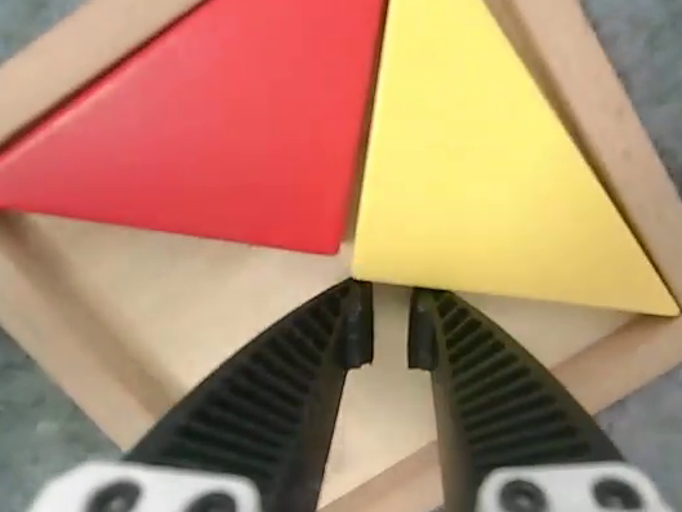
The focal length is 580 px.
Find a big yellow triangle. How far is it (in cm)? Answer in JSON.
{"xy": [481, 190], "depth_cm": 11.0}
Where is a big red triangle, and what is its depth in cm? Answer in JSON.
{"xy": [224, 127], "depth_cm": 10.2}
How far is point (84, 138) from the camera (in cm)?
10.0
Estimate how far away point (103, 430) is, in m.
0.12
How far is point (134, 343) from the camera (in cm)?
12.0
